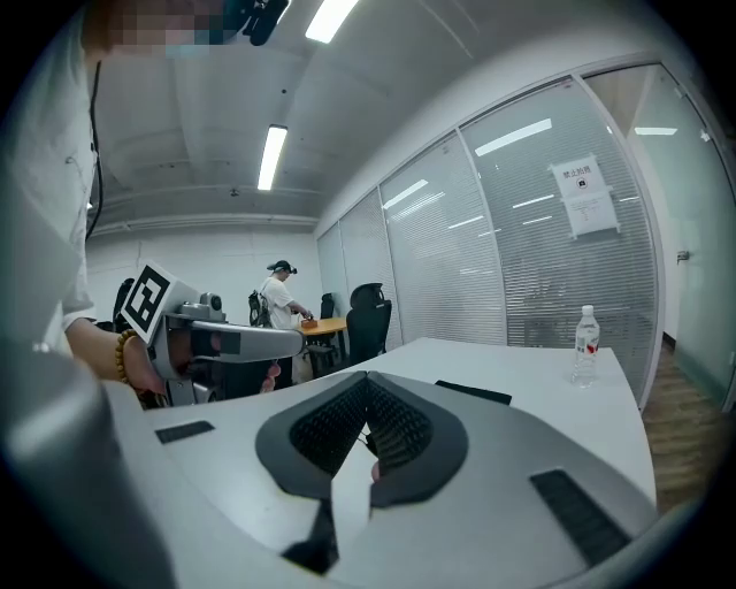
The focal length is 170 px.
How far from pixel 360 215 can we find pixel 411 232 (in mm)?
967

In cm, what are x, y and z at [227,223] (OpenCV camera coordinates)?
(-259.3, -122.1, 252.4)

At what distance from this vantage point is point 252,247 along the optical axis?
2996mm

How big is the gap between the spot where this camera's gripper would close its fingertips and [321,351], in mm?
1163

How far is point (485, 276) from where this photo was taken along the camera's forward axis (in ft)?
3.767

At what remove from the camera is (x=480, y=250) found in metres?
1.157

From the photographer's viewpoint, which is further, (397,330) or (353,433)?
(397,330)

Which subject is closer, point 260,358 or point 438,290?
point 260,358

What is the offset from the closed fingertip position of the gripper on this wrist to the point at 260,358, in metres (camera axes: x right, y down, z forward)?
(-0.085, 0.004, 0.021)

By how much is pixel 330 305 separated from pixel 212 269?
7.751 feet

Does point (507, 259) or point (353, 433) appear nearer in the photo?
point (353, 433)

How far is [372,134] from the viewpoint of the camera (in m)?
1.906

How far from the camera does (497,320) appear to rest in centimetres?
110.3

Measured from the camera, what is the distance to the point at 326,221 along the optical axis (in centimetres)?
318.9

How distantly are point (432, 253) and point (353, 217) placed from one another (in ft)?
4.794

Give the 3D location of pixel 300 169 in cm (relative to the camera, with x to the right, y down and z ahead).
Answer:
(-124.6, -220.1, 265.7)

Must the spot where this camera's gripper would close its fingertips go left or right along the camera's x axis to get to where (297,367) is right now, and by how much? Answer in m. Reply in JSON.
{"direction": "left", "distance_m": 1.172}

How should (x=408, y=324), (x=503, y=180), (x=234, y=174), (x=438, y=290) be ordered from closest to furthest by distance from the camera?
(x=503, y=180) < (x=438, y=290) < (x=408, y=324) < (x=234, y=174)

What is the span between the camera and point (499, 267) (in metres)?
1.055

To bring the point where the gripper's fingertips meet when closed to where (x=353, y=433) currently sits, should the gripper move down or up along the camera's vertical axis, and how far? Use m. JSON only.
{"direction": "down", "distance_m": 0.031}

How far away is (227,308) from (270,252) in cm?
137.3

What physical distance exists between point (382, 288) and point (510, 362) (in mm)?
1647

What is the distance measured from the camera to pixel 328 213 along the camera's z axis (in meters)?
3.109

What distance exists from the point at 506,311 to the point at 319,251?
3.460m

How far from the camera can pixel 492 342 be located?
3.727 ft

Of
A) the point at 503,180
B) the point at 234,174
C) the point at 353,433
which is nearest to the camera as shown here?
the point at 353,433

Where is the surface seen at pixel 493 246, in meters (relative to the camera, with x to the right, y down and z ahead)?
(0.898, -0.316, 1.072)
